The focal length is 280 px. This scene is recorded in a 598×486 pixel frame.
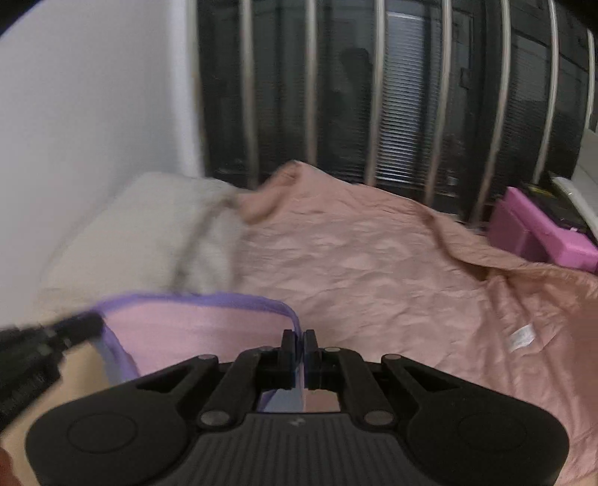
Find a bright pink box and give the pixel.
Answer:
(538, 232)

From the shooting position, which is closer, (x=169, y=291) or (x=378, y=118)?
(x=169, y=291)

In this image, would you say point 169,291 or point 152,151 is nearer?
point 169,291

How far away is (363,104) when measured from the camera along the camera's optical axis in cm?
51.2

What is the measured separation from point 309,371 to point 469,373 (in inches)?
11.10

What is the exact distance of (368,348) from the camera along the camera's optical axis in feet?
1.035

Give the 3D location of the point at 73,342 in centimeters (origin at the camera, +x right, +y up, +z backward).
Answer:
(-15.2, -4.9, -13.7)

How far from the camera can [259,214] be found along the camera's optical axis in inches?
21.99

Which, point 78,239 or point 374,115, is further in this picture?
point 374,115

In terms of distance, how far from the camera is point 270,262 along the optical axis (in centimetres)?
45.2

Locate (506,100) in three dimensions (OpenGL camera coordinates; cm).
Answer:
(42.1, 34.4, -36.3)

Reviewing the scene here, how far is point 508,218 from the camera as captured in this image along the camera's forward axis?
1.483 ft

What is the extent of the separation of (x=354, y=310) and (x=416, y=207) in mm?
316

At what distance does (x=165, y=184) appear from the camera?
0.420m

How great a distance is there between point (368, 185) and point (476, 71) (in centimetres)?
39.7

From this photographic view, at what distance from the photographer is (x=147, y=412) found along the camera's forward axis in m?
0.053

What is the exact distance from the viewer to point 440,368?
0.933 ft

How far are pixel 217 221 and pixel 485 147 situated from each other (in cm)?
56.9

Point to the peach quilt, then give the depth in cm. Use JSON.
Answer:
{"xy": [374, 254], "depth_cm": 46.3}
